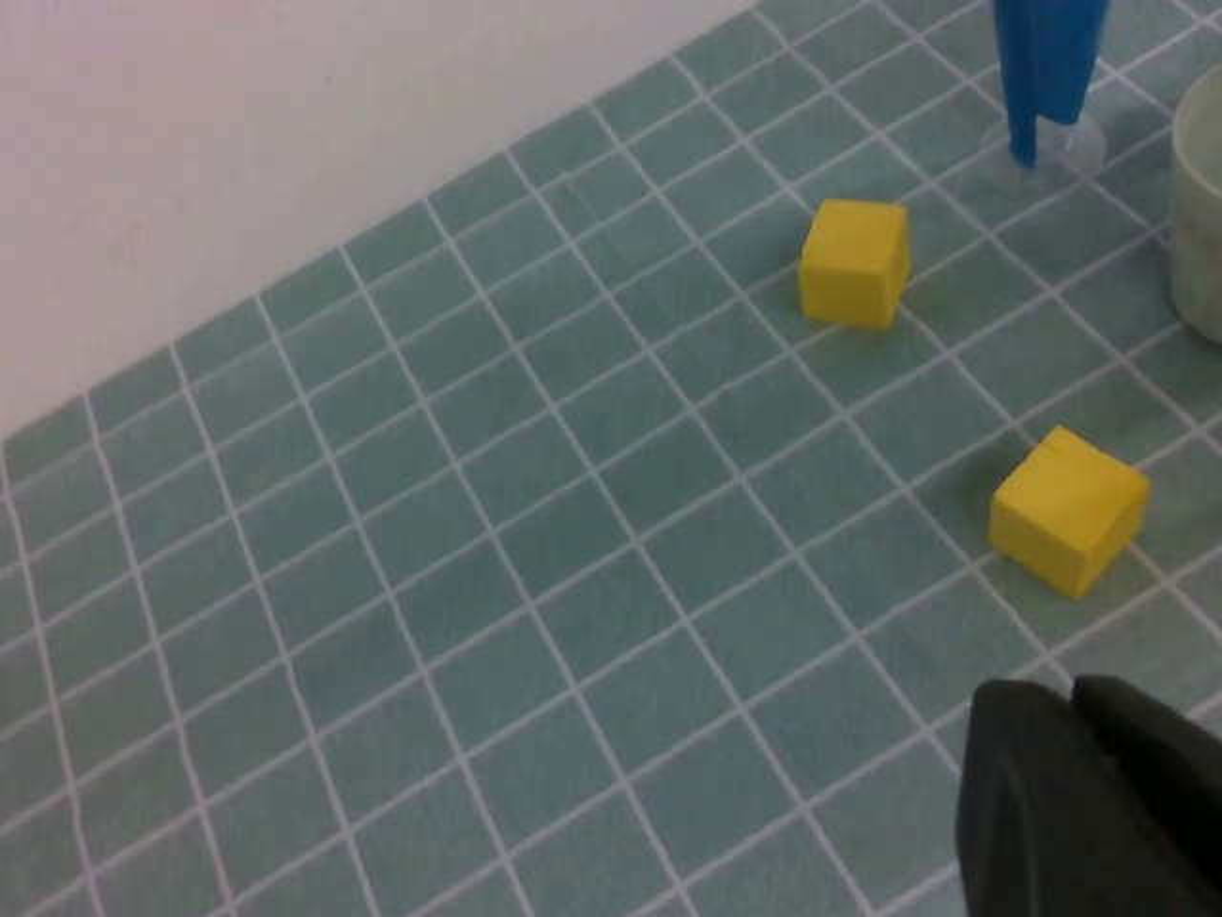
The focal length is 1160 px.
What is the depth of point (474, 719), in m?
0.441
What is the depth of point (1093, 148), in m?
0.514
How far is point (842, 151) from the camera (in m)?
0.553
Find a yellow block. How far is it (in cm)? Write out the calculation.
Location: (1066, 511)
Opposite edges: (1030, 569), (1104, 453)
Size in the image = sqrt((1104 - 1030)^2 + (569 - 453)^2) = 138 px
Physical size ≈ 4.7 cm
Depth = focal length * physical size / size in the image = 1160 * 4.7 / 138 = 39.5 cm
